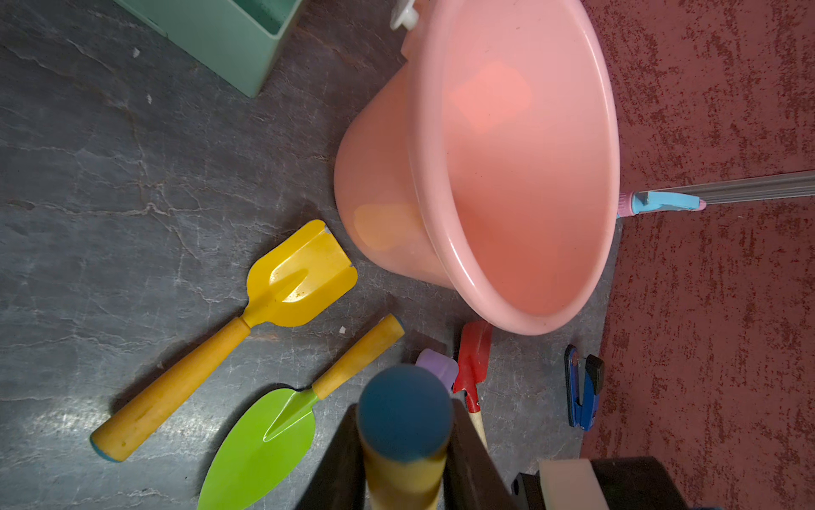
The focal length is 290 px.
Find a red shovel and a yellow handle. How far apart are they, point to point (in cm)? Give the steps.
Red shovel: pixel (476, 333), depth ≈ 40.1 cm
Yellow handle: pixel (123, 432), depth ≈ 17.8 cm
Gap in the image plane ≈ 27.7 cm
Depth gap = 40.1 - 17.8 = 22.3 cm
Straight-line distance = √(gap in the image plane² + depth gap²) = √(27.7² + 22.3²) = 35.6 cm
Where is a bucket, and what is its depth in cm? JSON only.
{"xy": [471, 100], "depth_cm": 26.7}
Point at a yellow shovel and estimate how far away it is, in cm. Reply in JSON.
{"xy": [304, 275], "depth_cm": 26.5}
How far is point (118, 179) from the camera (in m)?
0.198
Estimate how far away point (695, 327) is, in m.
0.586
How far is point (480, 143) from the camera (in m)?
0.299
